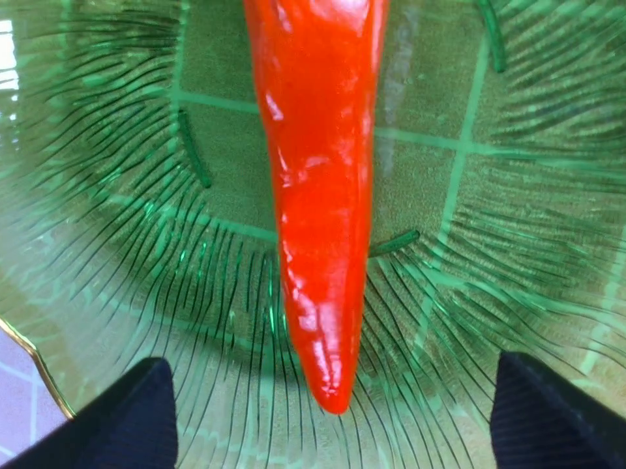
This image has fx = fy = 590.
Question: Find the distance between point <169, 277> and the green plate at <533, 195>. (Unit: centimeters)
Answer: Just about 12.5cm.

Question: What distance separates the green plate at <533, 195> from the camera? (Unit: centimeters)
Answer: Depth: 17.0cm.

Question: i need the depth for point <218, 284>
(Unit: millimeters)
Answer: Somewhere near 207mm.

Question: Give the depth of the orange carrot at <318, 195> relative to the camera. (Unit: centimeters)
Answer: About 15.8cm from the camera.

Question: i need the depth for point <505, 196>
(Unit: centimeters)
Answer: Maybe 17.2cm.

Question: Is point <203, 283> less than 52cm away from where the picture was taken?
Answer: Yes.

